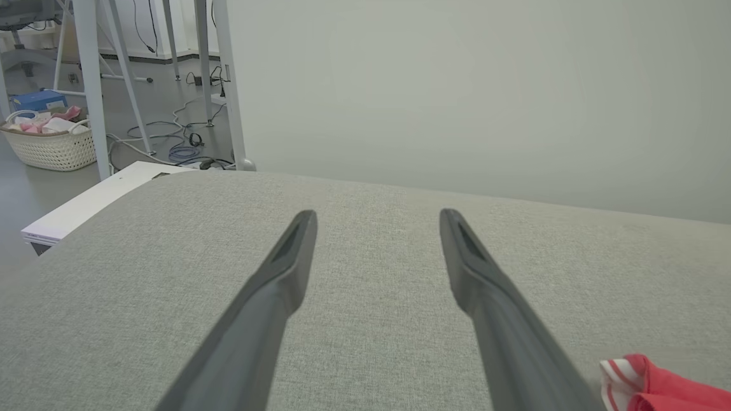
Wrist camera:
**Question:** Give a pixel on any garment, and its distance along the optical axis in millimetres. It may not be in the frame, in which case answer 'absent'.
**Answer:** 659,394, 185 mm

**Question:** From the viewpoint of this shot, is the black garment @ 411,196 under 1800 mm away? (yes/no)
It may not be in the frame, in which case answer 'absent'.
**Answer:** absent

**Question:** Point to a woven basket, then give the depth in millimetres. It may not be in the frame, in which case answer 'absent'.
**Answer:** 51,146, 1014 mm

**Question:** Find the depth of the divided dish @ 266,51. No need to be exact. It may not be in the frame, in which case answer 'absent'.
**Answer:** absent

